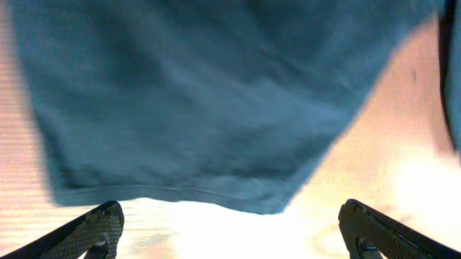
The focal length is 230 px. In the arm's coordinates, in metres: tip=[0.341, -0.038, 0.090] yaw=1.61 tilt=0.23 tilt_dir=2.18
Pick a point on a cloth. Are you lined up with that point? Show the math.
Cloth: pixel (199, 94)
Spot straight below the gripper: (207, 130)
Error right in the picture ≈ -0.006 m
Error up in the picture ≈ 0.030 m
Picture right, in the arm's axes = (cos(yaw), sin(yaw)) = (cos(1.61), sin(1.61)) = (-0.039, 0.999)
Picture up, in the arm's axes = (-sin(yaw), cos(yaw)) = (-0.999, -0.039)
Move = error right · picture right + error up · picture up = -0.006 · (-0.039, 0.999) + 0.030 · (-0.999, -0.039) = (-0.030, -0.007) m
New position = tip + move = (0.341, -0.038) + (-0.030, -0.007) = (0.311, -0.045) m
Distance to move = √((-0.030)² + (-0.007)²) = 0.031 m
Lined up (within 0.02 m)? 0.031 ≥ 0.02, so no
